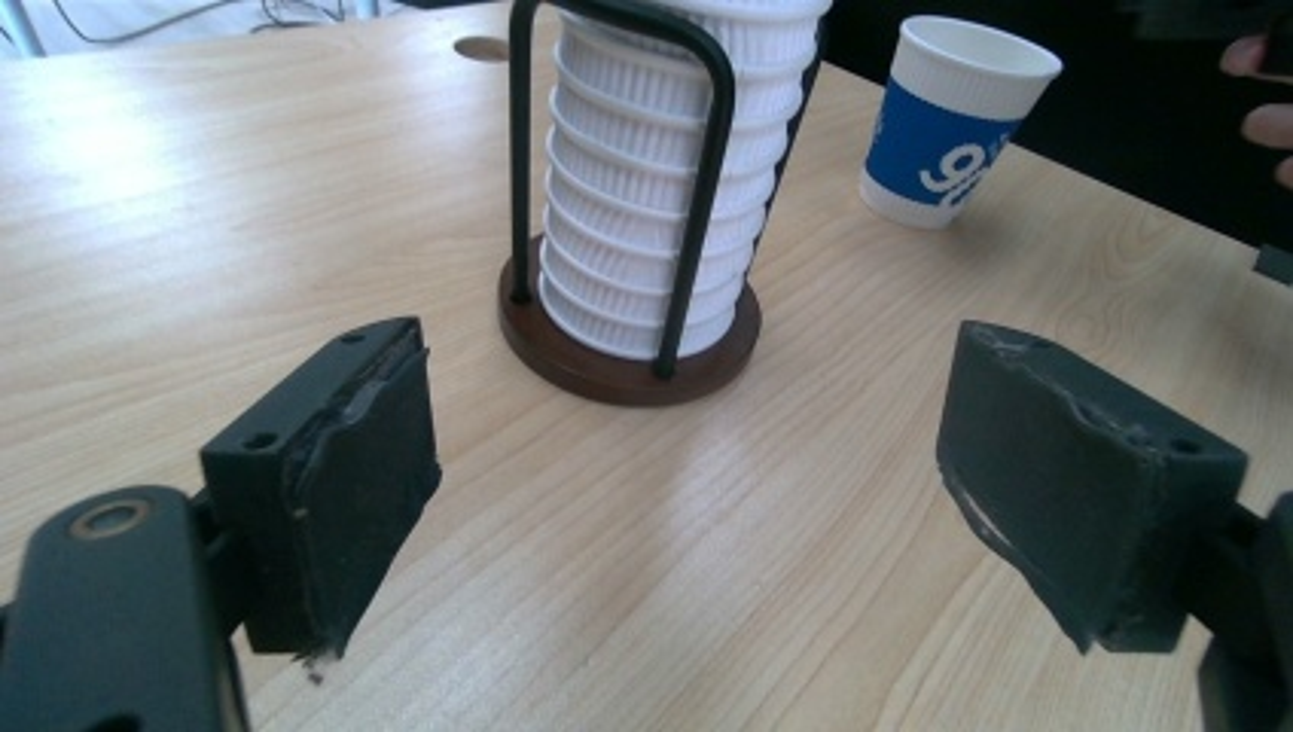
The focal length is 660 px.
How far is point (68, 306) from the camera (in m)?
0.24
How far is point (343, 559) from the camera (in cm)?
7.7
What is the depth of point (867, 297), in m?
0.32
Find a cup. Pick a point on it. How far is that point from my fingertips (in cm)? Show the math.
Where the fingertips would meet: pixel (702, 410), depth: about 11.4 cm
Cup: pixel (971, 74), depth: about 30.8 cm
Ahead = object depth - fingertip depth = 30.8 - 11.4 = 19.4 cm
Right of the fingertips: about 14.3 cm
Down from the fingertips: about -14.4 cm
Total distance = sqrt(ahead^2 + right^2 + down^2) = sqrt(19.4^2 + 14.3^2 + (-14.4)^2) = 28.1 cm
